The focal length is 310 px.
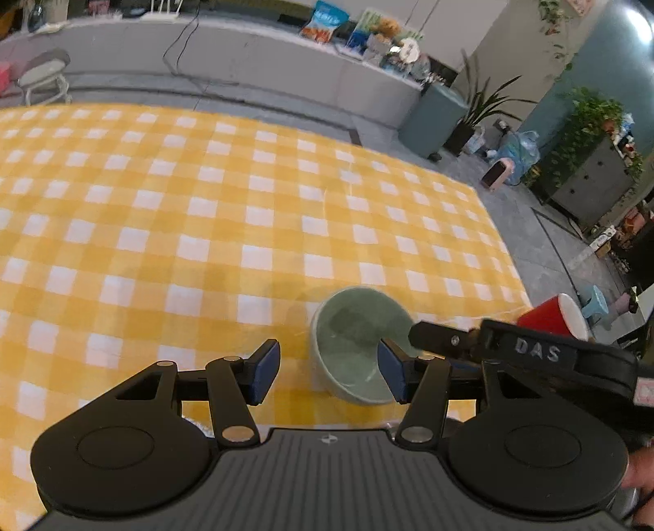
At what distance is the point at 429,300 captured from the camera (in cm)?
33.9

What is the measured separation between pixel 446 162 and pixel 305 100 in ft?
2.883

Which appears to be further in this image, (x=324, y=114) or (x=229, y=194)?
(x=324, y=114)

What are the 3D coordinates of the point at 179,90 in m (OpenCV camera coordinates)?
(-0.682, -0.836, 1.089)

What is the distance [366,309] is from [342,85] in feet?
4.876

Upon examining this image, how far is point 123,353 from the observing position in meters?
0.186

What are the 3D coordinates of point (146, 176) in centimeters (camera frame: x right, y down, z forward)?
(-20.1, -10.7, 28.3)

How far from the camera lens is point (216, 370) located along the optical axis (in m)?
0.091

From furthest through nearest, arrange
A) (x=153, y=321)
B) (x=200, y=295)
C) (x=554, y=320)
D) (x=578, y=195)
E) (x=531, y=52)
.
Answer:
(x=578, y=195), (x=531, y=52), (x=554, y=320), (x=200, y=295), (x=153, y=321)

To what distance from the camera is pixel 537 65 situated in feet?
4.455

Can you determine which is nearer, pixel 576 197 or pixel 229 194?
pixel 229 194

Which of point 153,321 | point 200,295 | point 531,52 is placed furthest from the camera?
point 531,52

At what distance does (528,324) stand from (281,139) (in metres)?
0.434

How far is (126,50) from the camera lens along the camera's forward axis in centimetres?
93.7

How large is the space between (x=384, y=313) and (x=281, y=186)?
200mm

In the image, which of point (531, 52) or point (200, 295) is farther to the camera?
point (531, 52)

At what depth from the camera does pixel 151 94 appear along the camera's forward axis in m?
1.007

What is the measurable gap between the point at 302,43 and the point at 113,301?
1488 mm

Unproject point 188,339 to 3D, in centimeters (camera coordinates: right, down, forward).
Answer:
(-10.9, 5.2, 21.6)

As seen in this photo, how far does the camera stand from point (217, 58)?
1128mm

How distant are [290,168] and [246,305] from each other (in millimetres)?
205

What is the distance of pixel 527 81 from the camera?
147.5cm

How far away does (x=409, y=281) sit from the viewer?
1.129ft
